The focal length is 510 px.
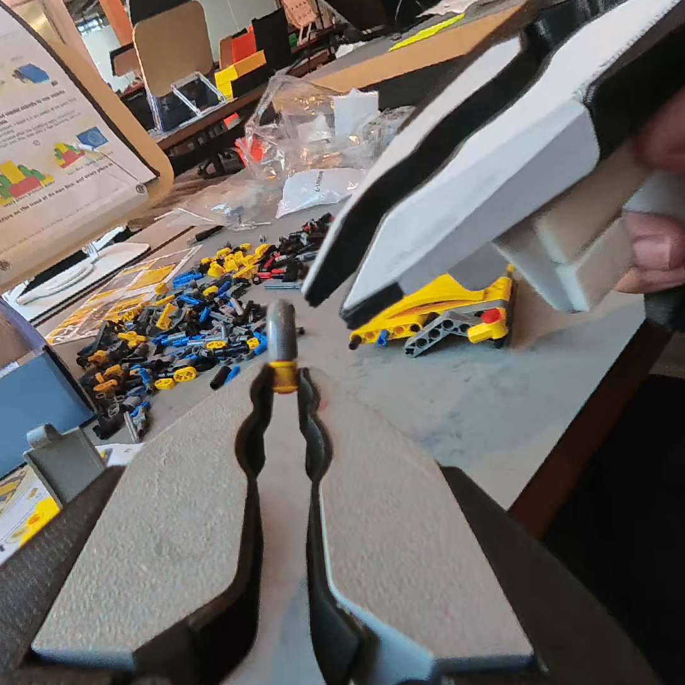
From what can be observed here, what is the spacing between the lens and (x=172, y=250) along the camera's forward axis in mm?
643

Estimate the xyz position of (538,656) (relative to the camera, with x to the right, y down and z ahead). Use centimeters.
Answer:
(2.5, 4.0, 6.2)

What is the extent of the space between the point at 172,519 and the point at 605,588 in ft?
0.862

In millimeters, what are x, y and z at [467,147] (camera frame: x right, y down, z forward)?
(28, -44, 133)

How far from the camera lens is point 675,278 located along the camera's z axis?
0.186 meters

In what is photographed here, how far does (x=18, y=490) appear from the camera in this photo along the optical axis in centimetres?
27.3

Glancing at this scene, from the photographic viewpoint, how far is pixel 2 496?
10.71 inches

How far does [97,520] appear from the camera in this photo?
7.5cm

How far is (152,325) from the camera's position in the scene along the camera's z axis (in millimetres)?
407

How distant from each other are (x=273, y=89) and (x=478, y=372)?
509 millimetres

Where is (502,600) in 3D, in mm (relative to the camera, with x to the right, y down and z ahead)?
(22, 36, 69)

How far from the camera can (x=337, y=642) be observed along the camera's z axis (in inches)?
2.61

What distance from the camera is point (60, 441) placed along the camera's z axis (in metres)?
0.175

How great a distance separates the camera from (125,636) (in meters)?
0.058
